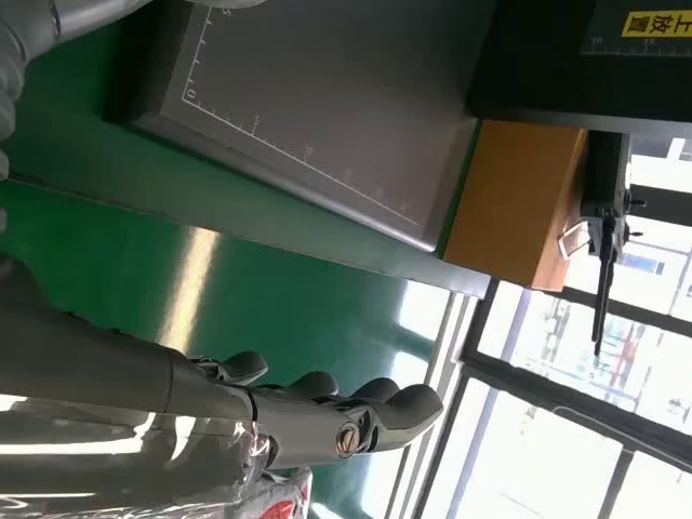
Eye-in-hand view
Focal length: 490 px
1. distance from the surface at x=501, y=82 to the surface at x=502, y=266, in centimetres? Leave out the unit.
22.6
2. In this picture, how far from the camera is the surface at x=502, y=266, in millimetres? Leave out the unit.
595
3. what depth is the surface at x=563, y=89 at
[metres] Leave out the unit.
0.426
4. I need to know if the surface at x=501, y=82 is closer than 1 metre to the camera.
yes
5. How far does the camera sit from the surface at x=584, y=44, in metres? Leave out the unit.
0.420
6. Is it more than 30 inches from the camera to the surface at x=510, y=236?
no
